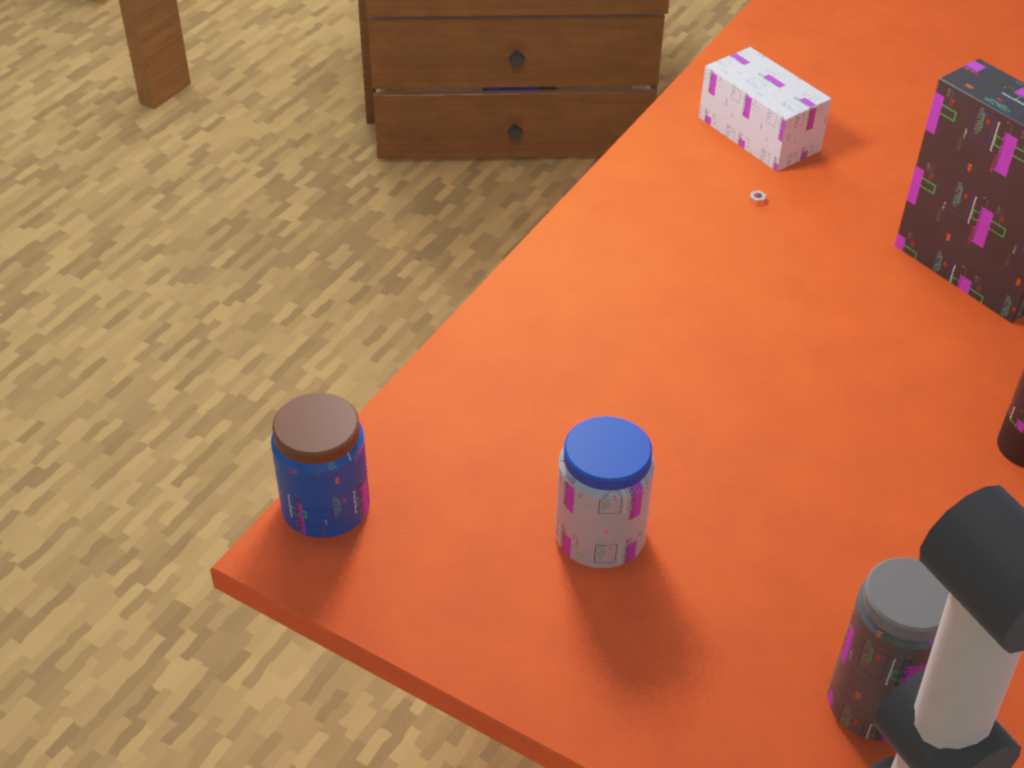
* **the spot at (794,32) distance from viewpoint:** 1.85 m.
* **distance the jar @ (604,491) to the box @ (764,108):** 0.64 m.
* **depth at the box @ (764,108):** 1.60 m.
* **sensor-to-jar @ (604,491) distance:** 1.14 m.
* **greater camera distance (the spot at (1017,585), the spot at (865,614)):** The spot at (865,614).
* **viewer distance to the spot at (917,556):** 1.23 m.
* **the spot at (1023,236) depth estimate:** 1.38 m.
